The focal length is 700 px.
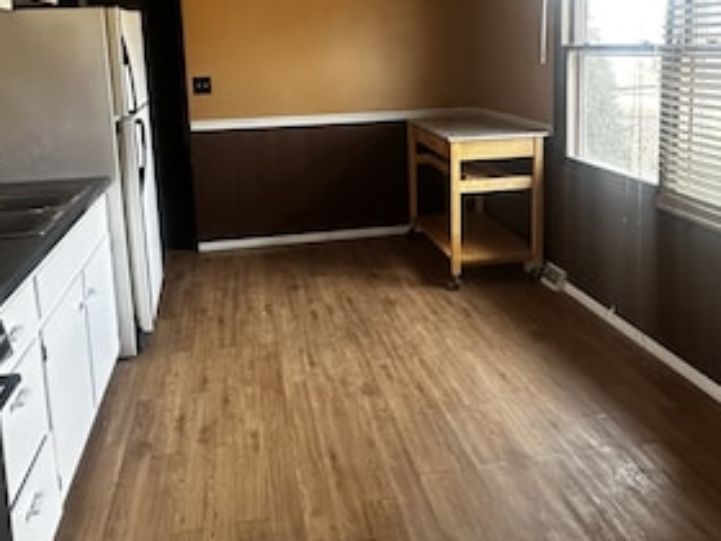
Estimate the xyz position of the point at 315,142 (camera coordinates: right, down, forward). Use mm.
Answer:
(-321, -958, 4988)

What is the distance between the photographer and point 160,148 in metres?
4.94

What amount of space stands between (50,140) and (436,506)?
214 centimetres

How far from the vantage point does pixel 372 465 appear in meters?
2.54

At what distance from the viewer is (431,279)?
432 centimetres

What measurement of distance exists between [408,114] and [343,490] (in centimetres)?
327

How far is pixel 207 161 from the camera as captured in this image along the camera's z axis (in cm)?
488

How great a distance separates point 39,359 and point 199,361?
1.34m

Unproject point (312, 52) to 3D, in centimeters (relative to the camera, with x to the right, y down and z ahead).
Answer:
(-34, -159, 482)

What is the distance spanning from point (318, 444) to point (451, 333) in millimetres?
1113

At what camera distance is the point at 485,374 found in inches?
123

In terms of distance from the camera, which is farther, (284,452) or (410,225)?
(410,225)

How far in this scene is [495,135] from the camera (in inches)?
156

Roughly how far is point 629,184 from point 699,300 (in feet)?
2.14

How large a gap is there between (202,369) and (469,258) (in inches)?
66.2

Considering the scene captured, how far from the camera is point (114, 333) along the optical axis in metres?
3.10

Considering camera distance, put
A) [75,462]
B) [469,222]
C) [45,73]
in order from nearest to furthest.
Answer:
1. [75,462]
2. [45,73]
3. [469,222]

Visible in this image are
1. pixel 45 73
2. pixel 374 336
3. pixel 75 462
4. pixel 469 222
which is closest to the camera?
pixel 75 462

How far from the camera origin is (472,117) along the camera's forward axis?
486 centimetres

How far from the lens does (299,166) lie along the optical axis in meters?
5.01

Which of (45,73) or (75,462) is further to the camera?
(45,73)

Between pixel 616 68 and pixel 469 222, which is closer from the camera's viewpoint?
pixel 616 68

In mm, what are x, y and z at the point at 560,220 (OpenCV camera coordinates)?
(1154, -318, 3998)
